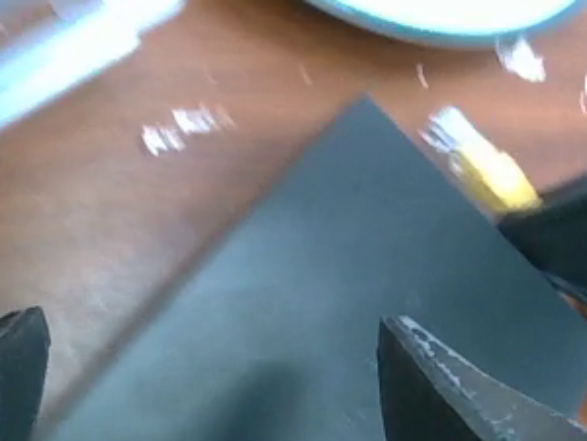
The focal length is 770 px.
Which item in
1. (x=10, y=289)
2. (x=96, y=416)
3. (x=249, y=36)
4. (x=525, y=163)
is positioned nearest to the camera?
(x=96, y=416)

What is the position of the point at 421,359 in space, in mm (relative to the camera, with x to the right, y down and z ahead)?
(20, 21, 119)

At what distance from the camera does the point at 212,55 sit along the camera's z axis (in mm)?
218

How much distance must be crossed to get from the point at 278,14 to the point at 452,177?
2.82 inches

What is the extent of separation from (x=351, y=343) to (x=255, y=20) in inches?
4.02

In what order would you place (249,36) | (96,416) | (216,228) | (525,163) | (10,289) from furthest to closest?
(525,163), (249,36), (216,228), (10,289), (96,416)

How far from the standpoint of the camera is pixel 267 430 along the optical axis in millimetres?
171

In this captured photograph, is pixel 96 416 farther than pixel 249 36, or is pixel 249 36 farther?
pixel 249 36

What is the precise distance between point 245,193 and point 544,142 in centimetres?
11.2

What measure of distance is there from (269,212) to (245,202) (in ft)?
0.085

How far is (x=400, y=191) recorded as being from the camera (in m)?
0.201

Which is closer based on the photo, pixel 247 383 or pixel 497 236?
pixel 247 383

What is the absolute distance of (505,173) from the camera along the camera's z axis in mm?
218

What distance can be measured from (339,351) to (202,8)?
107mm

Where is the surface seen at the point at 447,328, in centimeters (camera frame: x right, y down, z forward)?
(3.9, 2.7, 19.6)

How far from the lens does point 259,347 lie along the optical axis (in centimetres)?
17.5

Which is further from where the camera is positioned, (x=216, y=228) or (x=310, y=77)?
(x=310, y=77)

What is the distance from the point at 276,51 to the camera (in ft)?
0.746

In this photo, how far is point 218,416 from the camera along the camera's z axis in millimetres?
167

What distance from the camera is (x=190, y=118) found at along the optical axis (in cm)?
21.0

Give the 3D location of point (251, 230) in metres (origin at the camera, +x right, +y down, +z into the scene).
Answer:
(-0.010, 0.002, 0.182)

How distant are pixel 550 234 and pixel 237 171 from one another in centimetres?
8.5

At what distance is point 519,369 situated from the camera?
0.202 meters
